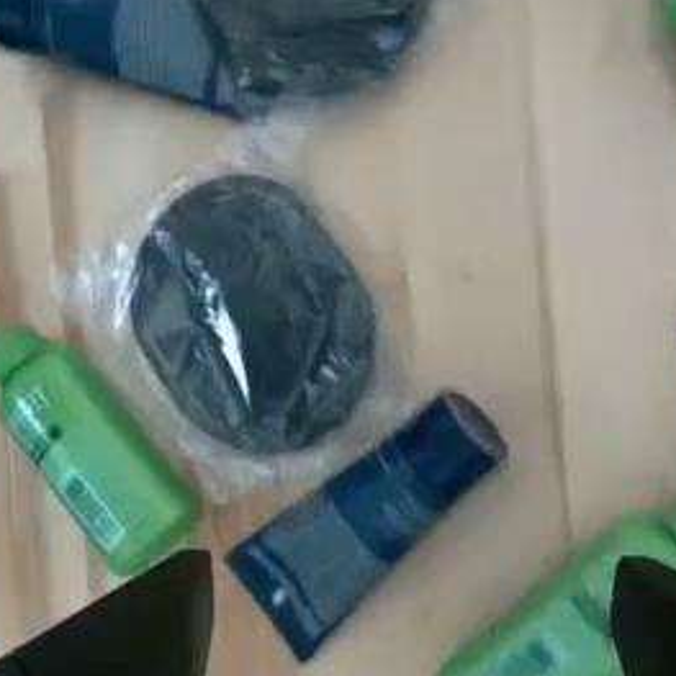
For the navy tube to end up at the tin at x=253, y=343, does it shift right or left? Format: JSON

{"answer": "left"}

Starting from the green bottle, which way in the image do you go to reach the navy tube: up or down? Format: JSON

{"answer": "up"}

The tin at x=253, y=343 is the goal: which vertical direction on screen gets the navy tube there? Format: JSON

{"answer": "up"}

Horizontally, relative to the navy tube, is the green bottle left or right in the picture? Format: JSON

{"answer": "right"}

With fingers that open to 4 cm, is the tin at x=253, y=343 narrow enough for the gripper to close around it? Format: JSON

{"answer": false}

